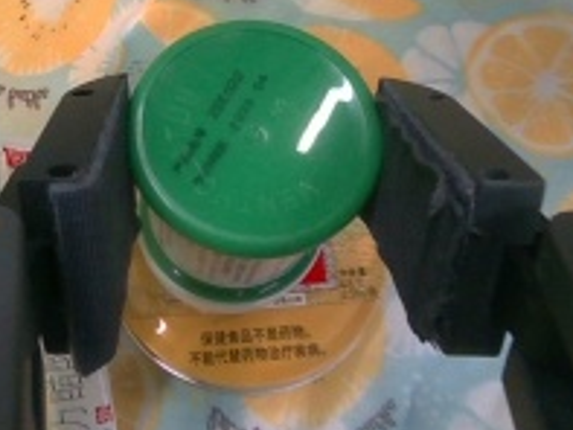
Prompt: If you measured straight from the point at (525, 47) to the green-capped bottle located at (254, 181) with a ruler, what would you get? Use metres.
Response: Around 0.152 metres.

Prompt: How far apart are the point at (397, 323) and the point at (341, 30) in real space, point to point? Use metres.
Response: Around 0.095 metres.

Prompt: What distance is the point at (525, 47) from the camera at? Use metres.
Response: Around 0.207 metres.

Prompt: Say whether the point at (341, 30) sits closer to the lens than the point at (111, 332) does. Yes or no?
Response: No.

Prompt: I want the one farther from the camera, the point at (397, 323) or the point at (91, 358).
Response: The point at (397, 323).

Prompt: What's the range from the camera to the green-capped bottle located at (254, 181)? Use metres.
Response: Around 0.086 metres.

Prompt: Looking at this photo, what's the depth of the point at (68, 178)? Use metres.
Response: Around 0.073 metres.

